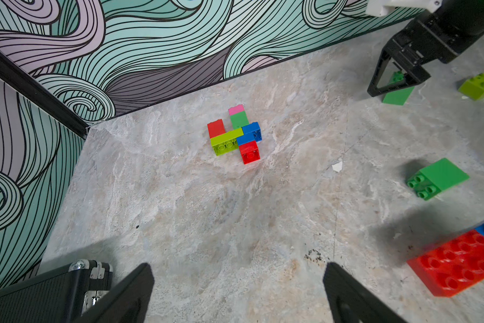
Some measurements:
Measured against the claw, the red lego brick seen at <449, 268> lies right.
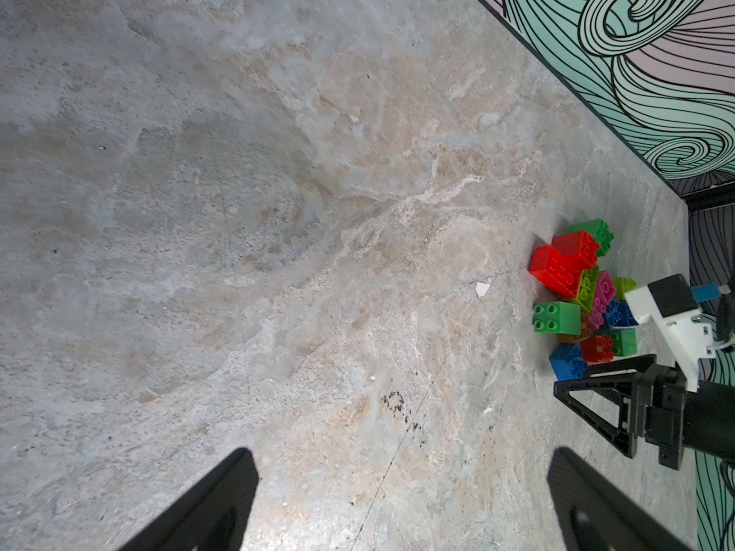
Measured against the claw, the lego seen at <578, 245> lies right.
